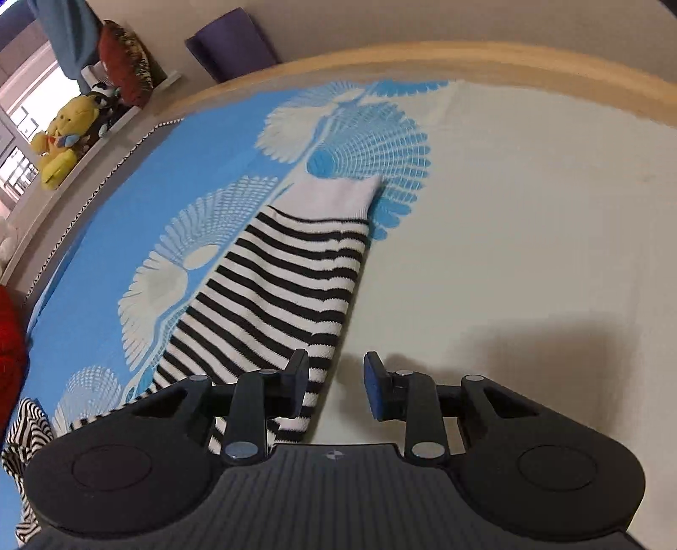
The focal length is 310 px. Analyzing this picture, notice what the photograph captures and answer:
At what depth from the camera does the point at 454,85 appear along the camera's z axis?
0.30 meters

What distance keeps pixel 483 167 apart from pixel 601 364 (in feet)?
0.56

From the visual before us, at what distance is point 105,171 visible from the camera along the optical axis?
84.3 cm

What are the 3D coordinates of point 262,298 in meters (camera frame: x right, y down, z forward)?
(-0.057, 0.011, 0.232)

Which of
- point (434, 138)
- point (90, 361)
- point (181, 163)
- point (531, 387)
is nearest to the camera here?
point (531, 387)

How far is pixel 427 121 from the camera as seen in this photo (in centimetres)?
27.9

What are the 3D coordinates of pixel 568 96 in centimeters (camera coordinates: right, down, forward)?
(25.4, -20.6, 23.1)

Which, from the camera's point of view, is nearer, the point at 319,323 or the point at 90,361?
the point at 319,323

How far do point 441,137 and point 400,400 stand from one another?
25.2 centimetres

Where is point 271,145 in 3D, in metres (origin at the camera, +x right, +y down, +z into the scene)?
(-0.086, -0.179, 0.376)

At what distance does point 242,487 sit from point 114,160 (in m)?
1.22

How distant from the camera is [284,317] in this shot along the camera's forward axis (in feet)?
0.71

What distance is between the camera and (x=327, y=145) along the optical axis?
1.053ft

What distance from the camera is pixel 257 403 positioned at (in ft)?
0.25

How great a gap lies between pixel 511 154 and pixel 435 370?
188 millimetres

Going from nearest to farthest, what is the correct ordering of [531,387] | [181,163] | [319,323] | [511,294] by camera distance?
[531,387]
[511,294]
[319,323]
[181,163]

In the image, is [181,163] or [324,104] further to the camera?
[181,163]

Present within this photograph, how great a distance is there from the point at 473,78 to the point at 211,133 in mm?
473

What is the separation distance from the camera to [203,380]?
85mm

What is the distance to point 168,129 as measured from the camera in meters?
0.79

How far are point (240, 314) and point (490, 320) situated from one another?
0.569 feet

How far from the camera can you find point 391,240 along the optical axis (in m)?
0.22

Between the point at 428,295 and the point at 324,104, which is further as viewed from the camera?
the point at 324,104
